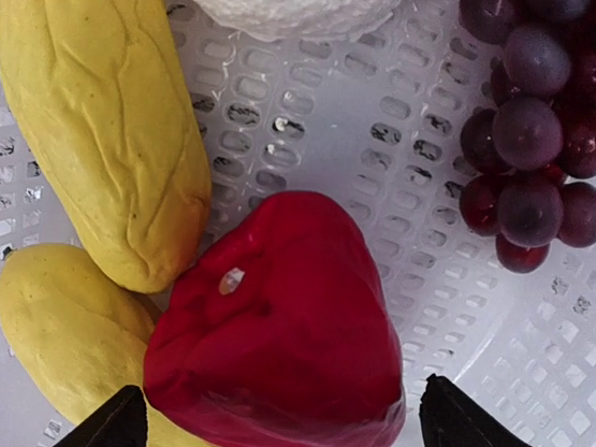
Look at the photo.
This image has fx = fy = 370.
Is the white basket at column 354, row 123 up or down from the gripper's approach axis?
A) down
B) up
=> B
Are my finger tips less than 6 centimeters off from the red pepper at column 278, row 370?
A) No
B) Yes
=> B
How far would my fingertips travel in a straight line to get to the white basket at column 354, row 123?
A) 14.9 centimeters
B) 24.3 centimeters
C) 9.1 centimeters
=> C
